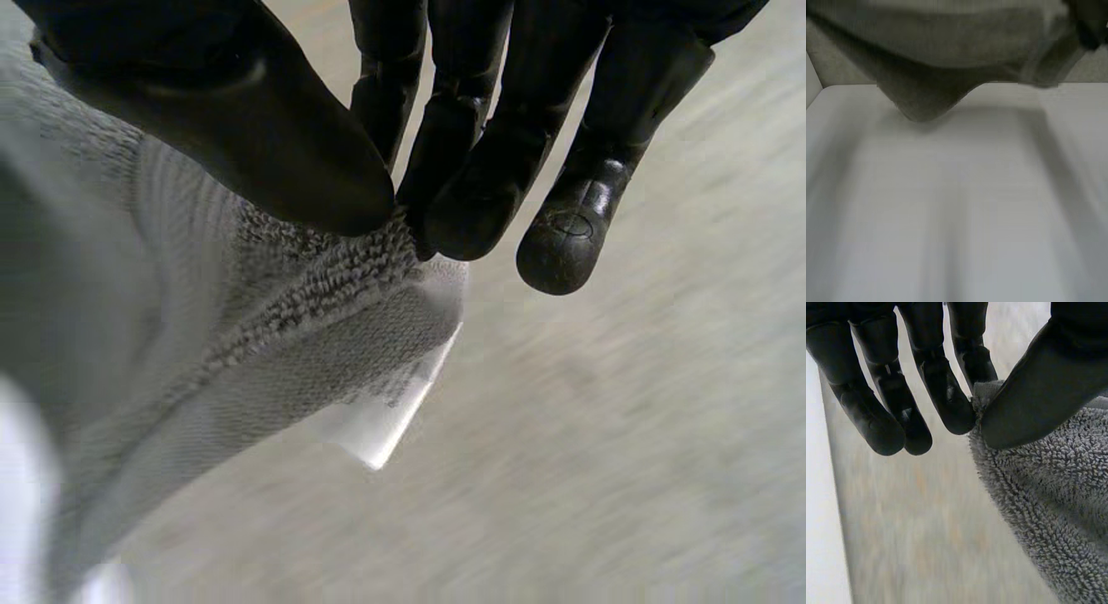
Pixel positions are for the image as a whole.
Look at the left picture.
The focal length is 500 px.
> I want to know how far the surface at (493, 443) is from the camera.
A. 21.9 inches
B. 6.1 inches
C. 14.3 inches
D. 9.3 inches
A
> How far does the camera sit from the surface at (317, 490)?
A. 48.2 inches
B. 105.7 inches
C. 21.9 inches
C
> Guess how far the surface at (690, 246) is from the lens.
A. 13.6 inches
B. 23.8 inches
B
